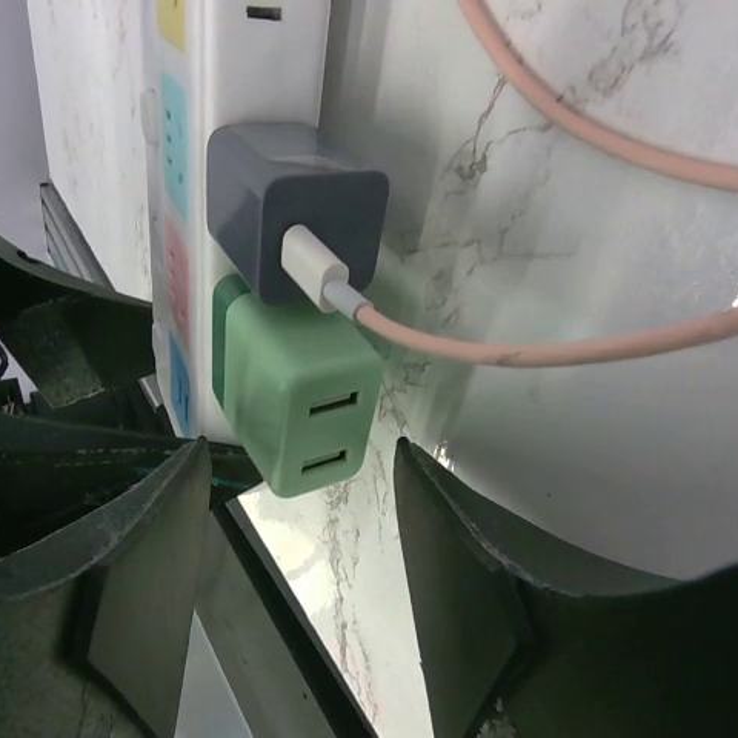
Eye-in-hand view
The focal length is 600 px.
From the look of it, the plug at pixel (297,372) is 12.3 centimeters from the camera.
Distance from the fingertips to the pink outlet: 7.1 centimeters.
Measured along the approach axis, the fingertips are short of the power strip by 5.1 centimeters.
